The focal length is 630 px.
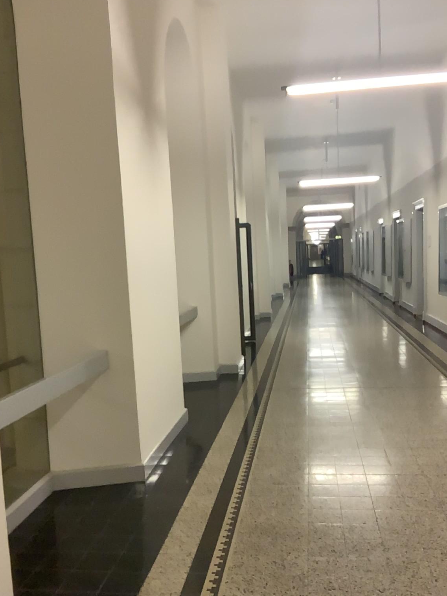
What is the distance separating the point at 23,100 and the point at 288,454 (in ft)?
10.4

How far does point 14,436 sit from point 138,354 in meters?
1.04

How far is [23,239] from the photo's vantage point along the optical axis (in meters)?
4.37

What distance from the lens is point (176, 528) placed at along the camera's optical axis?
12.0 ft

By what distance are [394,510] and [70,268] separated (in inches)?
103

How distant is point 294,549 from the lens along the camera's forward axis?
331 centimetres

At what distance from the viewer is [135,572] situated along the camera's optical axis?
315cm

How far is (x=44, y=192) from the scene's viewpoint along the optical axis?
430 centimetres

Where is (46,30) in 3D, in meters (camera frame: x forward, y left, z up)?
(4.22, 1.17, 1.77)

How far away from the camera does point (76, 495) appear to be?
4165mm

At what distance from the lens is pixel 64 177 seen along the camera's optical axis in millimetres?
4311

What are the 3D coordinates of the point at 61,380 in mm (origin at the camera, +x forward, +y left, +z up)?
(3638, 935, -479)

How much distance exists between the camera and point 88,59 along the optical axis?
4.28m

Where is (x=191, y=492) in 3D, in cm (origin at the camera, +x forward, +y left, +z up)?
(416, 21, -130)

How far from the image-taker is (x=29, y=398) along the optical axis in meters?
3.40
